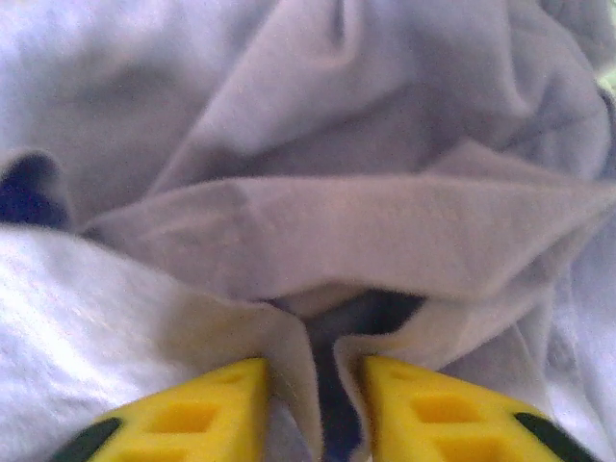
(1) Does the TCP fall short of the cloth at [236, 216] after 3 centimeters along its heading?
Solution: No
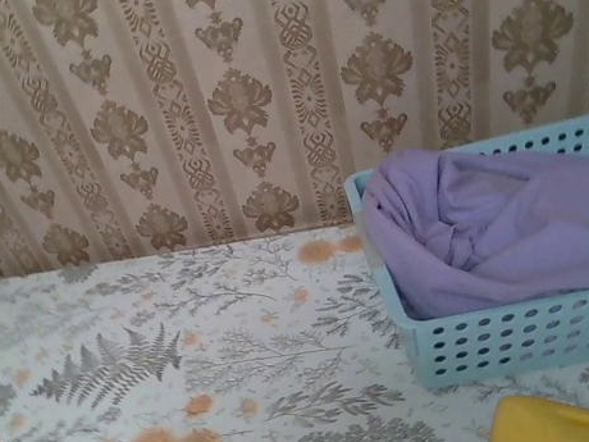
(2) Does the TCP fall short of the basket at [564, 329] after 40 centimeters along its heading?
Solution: No
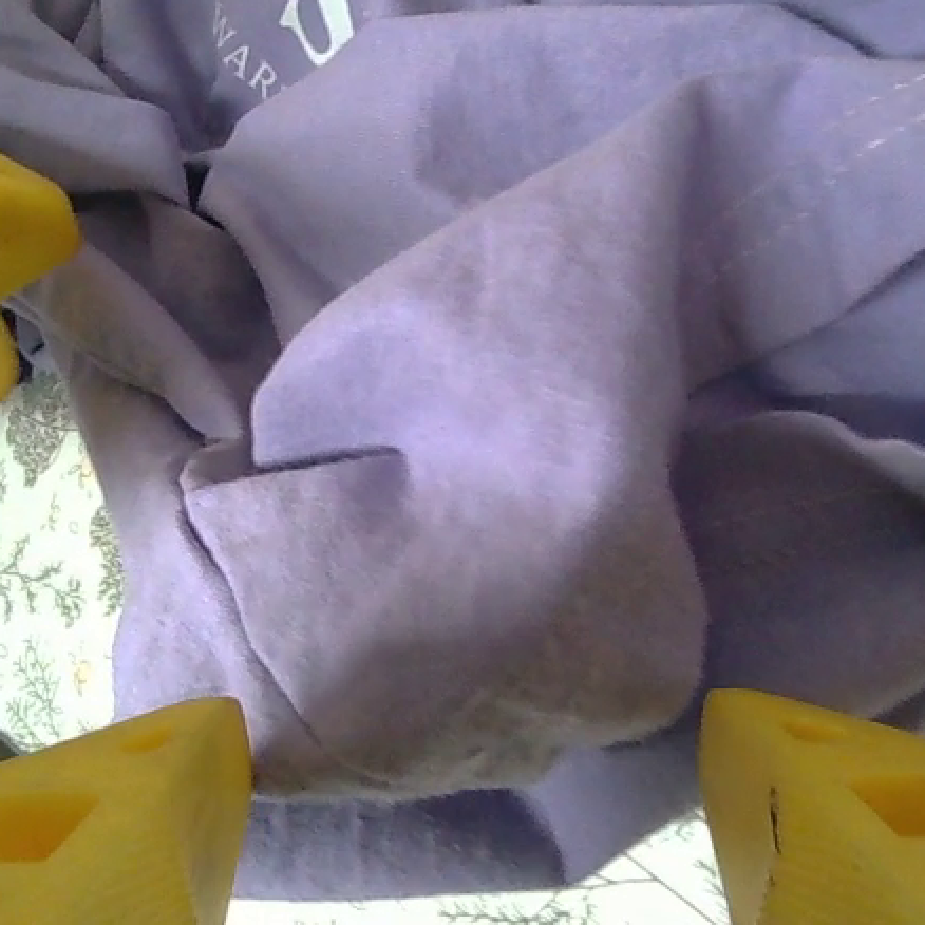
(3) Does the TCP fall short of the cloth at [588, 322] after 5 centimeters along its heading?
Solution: No
